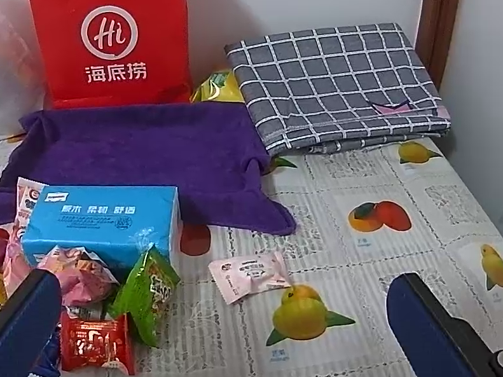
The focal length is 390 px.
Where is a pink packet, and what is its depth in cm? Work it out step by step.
Position in the image: (249, 274)
Opposite edges: (243, 256), (255, 293)
Apparent size = √((255 − 243)² + (293 − 256)²) = 39 px
Physical size ≈ 3.9 cm
Depth = focal length × physical size / apparent size = 390 × 3.9 / 39 = 39.0 cm
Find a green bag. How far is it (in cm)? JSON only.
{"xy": [147, 290], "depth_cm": 31.4}
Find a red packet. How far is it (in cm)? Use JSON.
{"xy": [96, 344], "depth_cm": 29.3}
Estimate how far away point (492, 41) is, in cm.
52.6
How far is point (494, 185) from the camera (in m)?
0.567
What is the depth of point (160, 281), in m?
0.332
